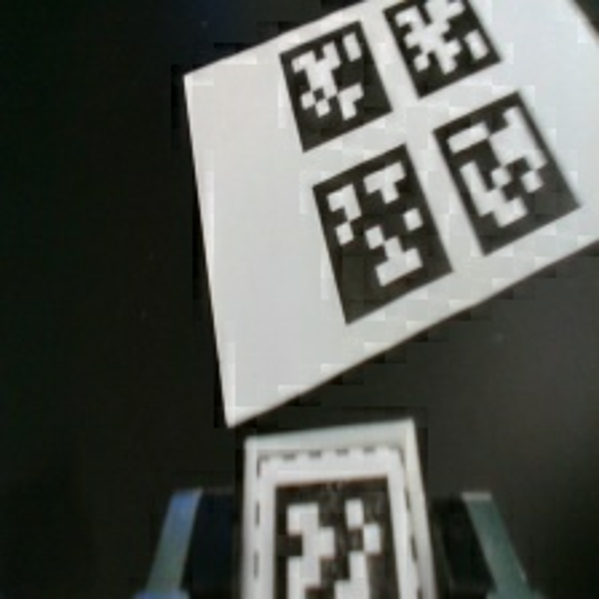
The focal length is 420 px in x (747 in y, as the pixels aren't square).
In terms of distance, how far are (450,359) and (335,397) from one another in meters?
0.049

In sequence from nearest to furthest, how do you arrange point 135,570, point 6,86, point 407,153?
point 135,570, point 407,153, point 6,86

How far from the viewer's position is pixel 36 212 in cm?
21.1

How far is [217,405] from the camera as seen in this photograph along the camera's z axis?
176 millimetres

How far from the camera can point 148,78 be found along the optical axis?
0.779ft

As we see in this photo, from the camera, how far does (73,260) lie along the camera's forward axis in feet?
0.660

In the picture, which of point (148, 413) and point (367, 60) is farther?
point (367, 60)

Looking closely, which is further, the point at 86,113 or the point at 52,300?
the point at 86,113

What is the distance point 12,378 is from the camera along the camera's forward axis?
184 millimetres

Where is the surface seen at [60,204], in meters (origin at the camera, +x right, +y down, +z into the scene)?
(-0.122, -0.025, 0.212)

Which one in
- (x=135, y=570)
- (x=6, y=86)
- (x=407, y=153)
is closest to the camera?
(x=135, y=570)

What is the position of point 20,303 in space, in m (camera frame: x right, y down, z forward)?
(-0.131, 0.002, 0.195)

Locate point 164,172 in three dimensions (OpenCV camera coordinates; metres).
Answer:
(-0.071, -0.035, 0.215)

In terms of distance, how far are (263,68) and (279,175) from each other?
4.6 cm

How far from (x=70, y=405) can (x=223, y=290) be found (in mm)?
69

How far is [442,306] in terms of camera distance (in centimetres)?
18.6

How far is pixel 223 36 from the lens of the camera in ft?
0.806

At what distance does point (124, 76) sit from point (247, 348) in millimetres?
126

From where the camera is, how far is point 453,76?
8.96 inches

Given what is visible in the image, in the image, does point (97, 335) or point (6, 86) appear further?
point (6, 86)

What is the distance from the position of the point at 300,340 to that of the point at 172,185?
8.3 cm

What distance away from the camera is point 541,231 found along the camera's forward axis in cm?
19.5

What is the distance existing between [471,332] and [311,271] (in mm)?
71
